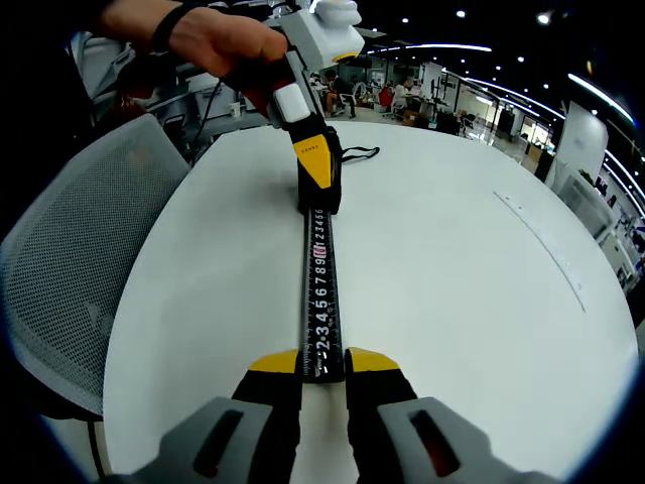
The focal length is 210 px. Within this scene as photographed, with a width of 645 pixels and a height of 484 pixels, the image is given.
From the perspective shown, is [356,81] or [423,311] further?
[356,81]

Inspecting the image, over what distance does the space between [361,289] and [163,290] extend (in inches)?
6.96

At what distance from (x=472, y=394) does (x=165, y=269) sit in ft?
0.936

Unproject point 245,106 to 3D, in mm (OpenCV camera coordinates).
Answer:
(-495, -879, 1020)

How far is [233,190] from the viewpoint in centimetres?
26.9

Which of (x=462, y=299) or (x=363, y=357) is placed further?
(x=462, y=299)

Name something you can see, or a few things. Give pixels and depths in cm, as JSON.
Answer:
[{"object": "blade", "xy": [320, 292], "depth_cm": 14.4}]

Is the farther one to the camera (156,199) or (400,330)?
(156,199)

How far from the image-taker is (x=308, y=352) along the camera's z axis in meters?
0.111

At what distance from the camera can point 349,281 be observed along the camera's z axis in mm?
170

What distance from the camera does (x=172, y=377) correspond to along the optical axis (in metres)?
0.101

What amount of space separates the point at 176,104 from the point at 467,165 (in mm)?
1508

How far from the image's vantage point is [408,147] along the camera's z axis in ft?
1.424

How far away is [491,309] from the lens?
0.483ft

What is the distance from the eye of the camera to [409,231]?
216 mm

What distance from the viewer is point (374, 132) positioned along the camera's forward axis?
0.504 metres

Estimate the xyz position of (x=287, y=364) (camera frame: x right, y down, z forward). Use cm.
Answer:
(-1.8, 5.3, 8.8)

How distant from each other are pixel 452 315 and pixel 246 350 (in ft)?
0.520
